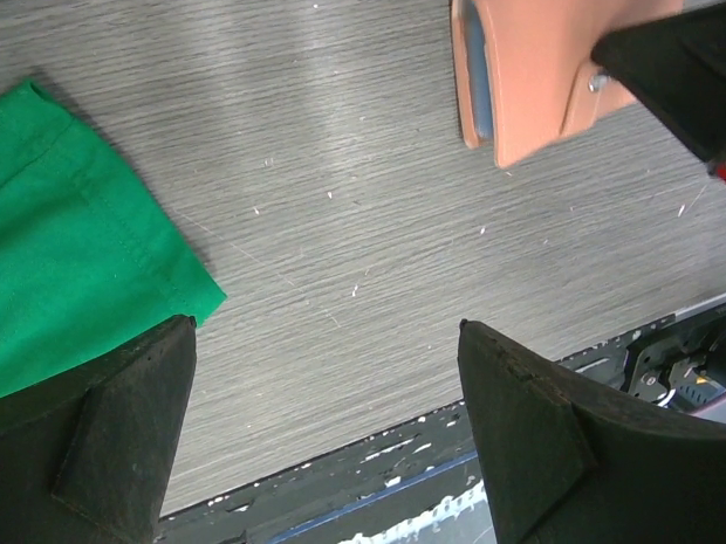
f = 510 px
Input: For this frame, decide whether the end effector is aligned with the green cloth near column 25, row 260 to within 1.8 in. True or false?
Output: False
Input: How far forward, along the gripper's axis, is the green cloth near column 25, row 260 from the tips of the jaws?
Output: 3.8 cm
